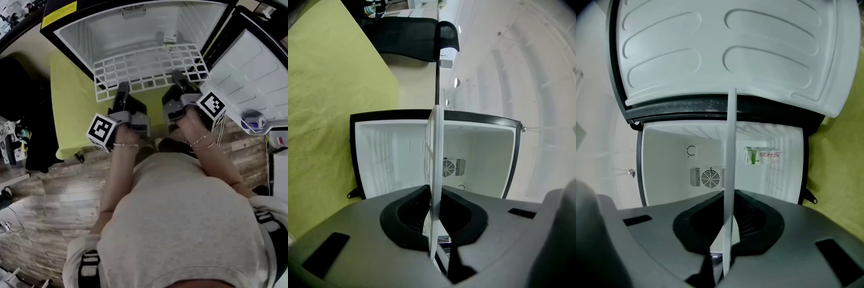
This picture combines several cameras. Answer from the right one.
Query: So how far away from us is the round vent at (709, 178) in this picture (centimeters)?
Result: Approximately 36.3 centimeters
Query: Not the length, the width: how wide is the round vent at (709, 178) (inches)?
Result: Approximately 3.2 inches
